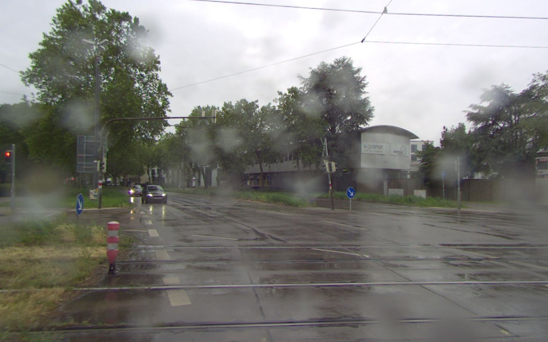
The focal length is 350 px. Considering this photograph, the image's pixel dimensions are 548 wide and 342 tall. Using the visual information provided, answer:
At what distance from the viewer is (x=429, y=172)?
1542 inches

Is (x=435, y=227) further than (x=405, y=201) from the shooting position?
No

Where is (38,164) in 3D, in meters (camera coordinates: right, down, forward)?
(-33.74, -0.83, 48.79)

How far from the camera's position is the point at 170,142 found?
73152 millimetres

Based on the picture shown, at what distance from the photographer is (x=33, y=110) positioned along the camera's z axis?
31298mm

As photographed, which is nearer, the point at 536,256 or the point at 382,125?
the point at 536,256

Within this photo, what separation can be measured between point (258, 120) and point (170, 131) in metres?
26.8

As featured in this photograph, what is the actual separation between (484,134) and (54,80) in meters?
61.5

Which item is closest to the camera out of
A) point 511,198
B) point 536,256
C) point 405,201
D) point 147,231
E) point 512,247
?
point 536,256

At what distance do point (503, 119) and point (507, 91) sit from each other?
18.4 ft

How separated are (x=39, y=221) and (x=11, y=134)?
6067cm

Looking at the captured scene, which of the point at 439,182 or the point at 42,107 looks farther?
the point at 439,182

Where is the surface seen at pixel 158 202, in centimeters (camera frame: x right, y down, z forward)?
(-962, 251, 2876)

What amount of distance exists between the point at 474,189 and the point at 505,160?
98.5ft

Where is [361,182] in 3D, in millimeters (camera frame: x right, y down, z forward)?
(12003, 1454, 49220)

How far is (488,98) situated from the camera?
6439 centimetres

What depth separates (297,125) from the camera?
4029cm

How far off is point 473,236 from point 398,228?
2.06 m

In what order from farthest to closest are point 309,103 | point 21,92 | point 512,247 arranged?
1. point 309,103
2. point 21,92
3. point 512,247

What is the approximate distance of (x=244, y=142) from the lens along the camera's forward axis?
55.3 meters

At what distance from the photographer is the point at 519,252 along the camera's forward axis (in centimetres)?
816

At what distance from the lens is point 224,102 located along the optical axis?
64130 millimetres

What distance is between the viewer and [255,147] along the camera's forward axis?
176ft
